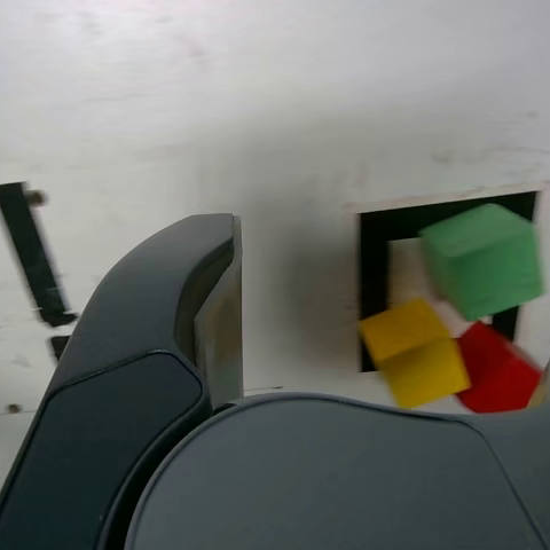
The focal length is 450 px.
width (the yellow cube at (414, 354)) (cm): 3.9
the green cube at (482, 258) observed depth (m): 0.209
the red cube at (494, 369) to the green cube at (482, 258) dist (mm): 69
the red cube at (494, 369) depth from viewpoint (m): 0.238
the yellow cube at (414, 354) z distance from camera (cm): 23.3
